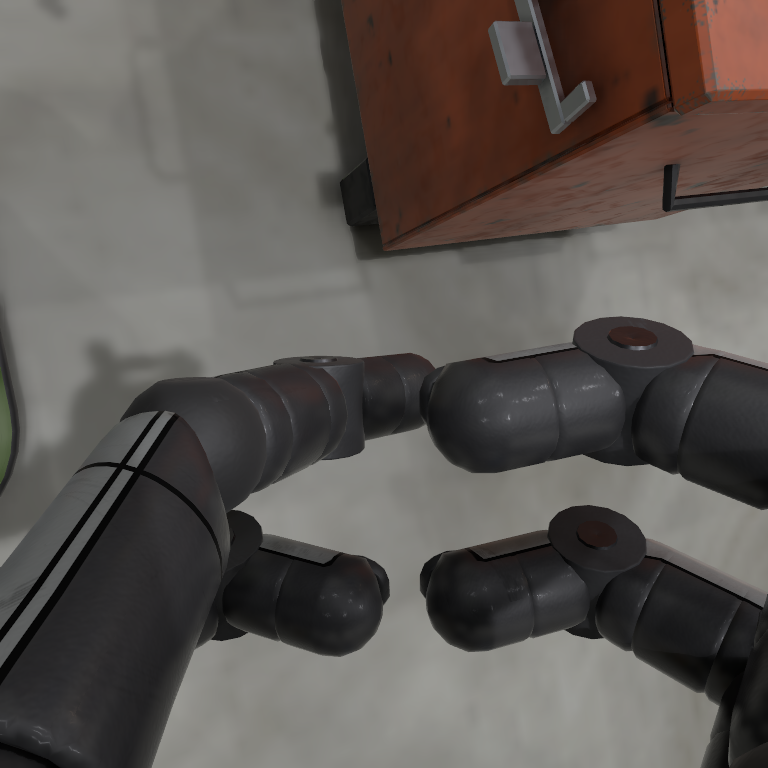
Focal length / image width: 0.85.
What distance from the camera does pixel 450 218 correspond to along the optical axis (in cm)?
60.9

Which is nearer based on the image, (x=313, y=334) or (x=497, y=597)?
(x=497, y=597)

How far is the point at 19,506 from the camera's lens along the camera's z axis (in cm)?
70.2

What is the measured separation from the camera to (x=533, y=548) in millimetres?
109

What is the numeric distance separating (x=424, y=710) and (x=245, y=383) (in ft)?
2.996

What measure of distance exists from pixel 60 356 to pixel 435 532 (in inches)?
20.23

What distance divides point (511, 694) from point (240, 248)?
719 mm

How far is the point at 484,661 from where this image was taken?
0.923m

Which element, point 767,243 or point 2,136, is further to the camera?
point 767,243

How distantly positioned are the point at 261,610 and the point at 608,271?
0.997 metres

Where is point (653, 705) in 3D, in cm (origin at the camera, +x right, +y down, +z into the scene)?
(42.7, 51.0, 104.2)

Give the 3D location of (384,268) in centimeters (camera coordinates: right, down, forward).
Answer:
(0.1, -15.2, 86.6)

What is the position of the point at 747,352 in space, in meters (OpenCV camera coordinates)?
(0.622, -0.054, 1.125)

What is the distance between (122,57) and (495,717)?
0.973 metres

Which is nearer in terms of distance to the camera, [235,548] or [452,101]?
[235,548]

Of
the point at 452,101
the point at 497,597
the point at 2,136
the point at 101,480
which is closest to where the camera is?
the point at 101,480

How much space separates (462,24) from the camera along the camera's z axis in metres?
0.534

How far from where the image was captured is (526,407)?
8.4 cm

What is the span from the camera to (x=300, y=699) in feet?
2.692

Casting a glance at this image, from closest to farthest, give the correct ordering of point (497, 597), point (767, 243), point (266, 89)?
point (497, 597) → point (266, 89) → point (767, 243)

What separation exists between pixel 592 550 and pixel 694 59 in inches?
13.21

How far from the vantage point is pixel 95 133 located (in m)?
0.732

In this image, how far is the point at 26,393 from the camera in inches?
27.75
